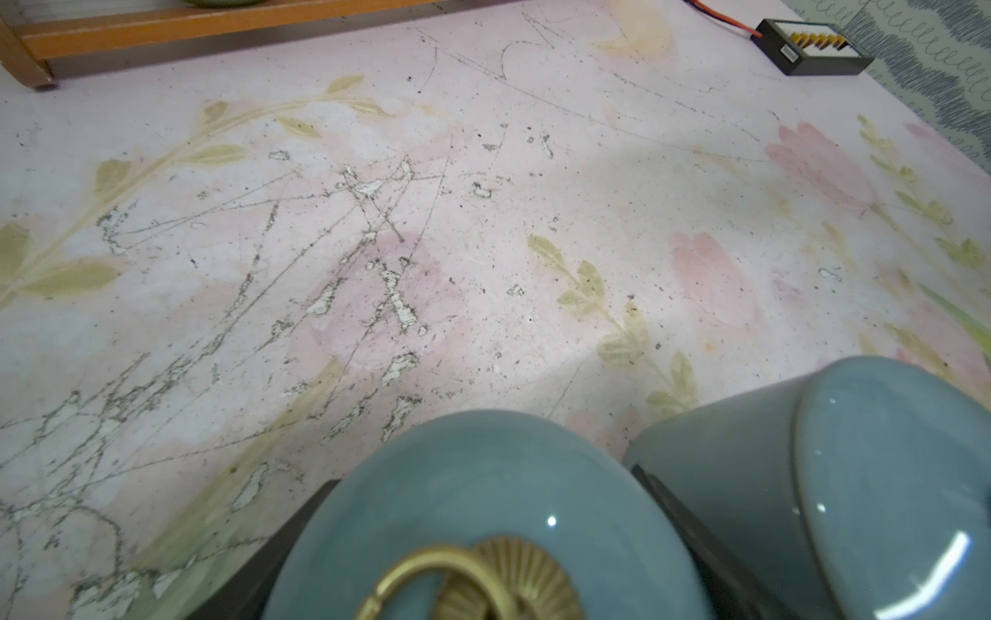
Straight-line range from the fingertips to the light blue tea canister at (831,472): 79 mm.
